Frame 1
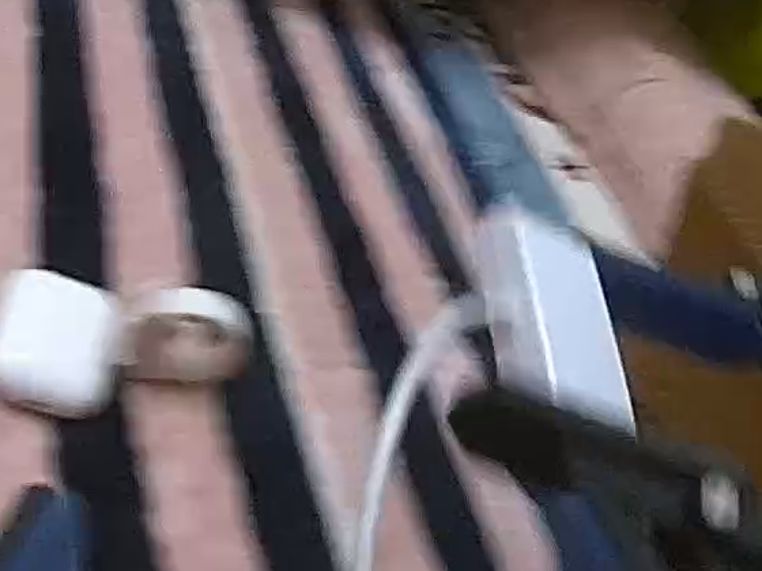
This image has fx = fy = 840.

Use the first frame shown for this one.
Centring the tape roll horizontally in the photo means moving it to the right.
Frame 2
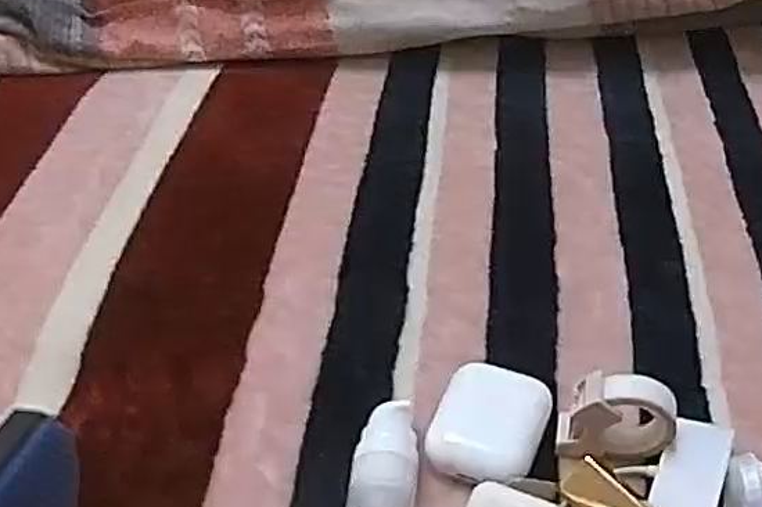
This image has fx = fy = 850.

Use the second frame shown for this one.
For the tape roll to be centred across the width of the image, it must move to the left.
